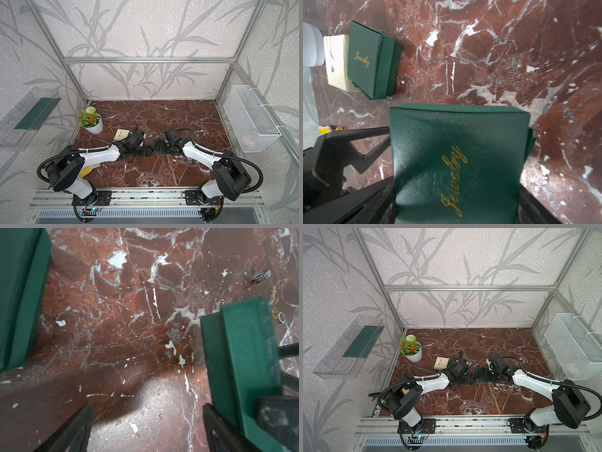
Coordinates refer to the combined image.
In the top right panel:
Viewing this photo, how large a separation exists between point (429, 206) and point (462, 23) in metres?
0.16

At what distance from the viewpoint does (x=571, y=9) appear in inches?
3.74

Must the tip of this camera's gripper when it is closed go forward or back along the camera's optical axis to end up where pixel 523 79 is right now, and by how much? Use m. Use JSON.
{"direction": "forward", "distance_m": 0.022}

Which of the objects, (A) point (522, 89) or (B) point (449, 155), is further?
(A) point (522, 89)

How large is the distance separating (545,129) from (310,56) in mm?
515

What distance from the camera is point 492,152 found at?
0.07 meters

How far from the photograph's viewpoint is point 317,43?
327mm

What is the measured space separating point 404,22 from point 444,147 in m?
0.19

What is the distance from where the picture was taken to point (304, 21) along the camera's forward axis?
1.323 ft

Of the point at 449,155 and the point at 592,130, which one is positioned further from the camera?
the point at 592,130

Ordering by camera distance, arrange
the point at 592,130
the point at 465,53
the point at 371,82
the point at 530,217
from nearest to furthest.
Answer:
1. the point at 530,217
2. the point at 592,130
3. the point at 465,53
4. the point at 371,82

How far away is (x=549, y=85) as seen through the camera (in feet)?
0.35

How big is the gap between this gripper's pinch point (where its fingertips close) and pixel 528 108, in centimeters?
9.1

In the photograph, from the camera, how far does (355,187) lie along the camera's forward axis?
36.3 centimetres

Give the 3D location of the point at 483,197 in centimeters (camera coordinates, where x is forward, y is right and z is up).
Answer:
(7.8, 1.9, -5.0)

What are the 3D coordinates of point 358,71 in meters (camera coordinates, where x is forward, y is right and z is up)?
(0.198, -0.147, 0.059)

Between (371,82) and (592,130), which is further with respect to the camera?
(371,82)

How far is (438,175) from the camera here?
3.07 inches

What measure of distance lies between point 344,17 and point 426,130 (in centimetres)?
34.7

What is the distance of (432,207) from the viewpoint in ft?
0.27

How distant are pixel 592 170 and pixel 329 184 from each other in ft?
0.76

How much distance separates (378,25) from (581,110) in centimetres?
28.7

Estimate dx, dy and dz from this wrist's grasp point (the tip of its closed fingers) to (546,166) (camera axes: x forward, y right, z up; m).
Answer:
(0.021, 0.085, 0.004)

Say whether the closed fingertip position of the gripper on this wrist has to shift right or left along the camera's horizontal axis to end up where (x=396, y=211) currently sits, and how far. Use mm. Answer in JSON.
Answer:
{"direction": "left", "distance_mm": 38}

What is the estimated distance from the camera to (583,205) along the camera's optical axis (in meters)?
0.11

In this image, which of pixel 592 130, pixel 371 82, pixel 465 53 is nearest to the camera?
pixel 592 130

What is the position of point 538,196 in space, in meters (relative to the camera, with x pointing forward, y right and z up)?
(0.122, 0.083, -0.076)
